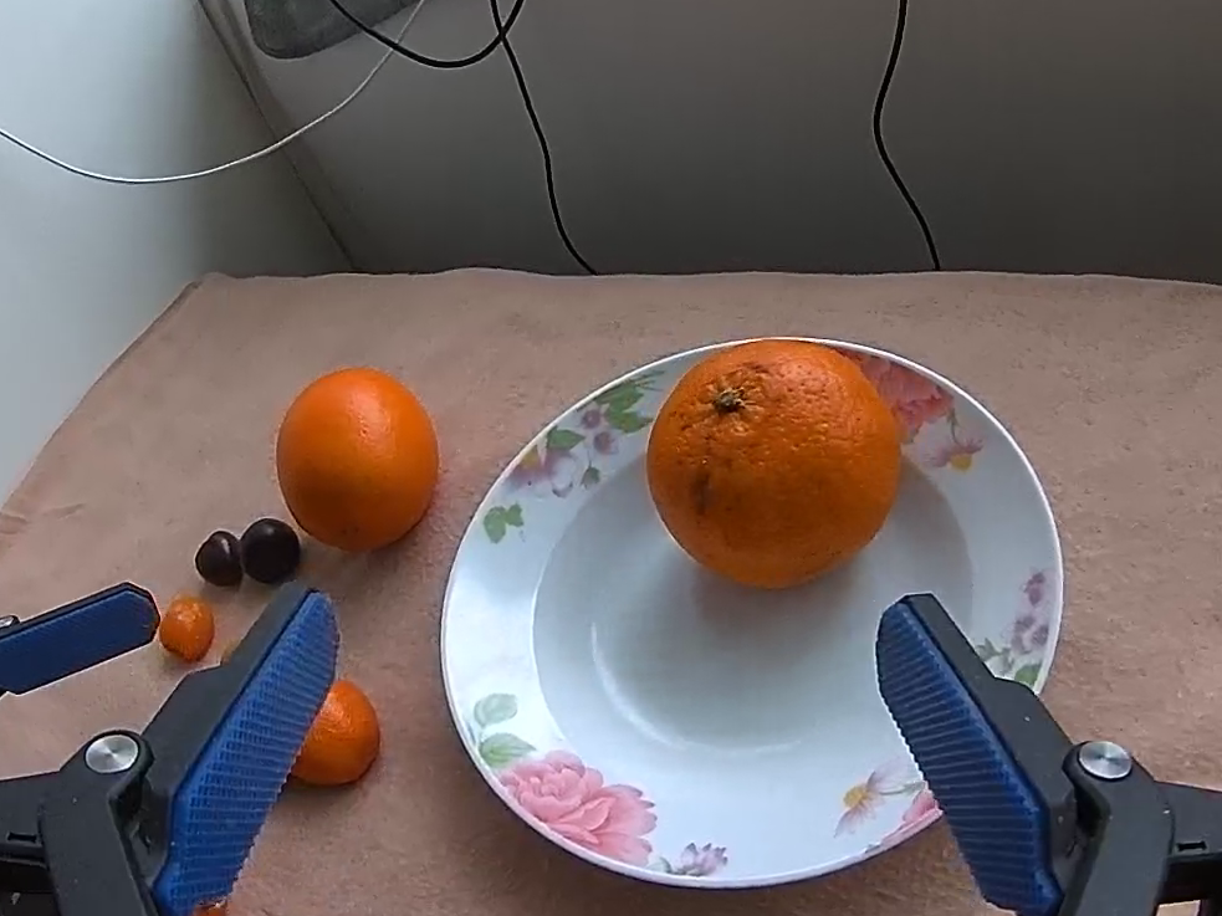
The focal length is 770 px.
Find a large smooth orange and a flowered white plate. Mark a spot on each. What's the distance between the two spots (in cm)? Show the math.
Large smooth orange: at (772, 451), depth ≈ 19.4 cm
Flowered white plate: at (683, 726), depth ≈ 20.4 cm
Difference in the image plane ≈ 8.3 cm
Depth difference = 20.4 - 19.4 = 1.0 cm
Total distance = √(difference in the image plane² + depth difference²) = √(8.3² + 1.0²) = 8.4 cm
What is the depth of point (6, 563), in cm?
37.0
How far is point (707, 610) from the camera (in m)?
0.230
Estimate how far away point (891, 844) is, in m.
0.140
